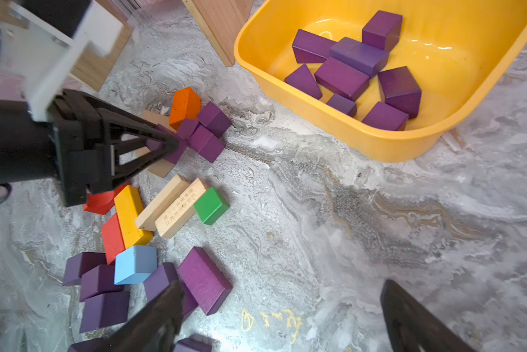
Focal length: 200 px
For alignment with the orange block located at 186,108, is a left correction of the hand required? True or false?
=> True
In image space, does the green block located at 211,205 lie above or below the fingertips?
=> Above
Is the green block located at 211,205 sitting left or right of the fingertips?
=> Left
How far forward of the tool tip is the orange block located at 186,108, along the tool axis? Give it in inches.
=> 9.4 inches
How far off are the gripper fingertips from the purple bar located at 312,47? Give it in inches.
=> 10.4 inches
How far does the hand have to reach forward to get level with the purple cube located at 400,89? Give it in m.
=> 0.146 metres
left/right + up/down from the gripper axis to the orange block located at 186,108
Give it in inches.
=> Left 5.4 inches / up 1.6 inches
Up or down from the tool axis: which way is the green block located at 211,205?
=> Down
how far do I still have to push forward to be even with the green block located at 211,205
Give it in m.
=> 0.131 metres
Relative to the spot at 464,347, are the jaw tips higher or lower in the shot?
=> Higher
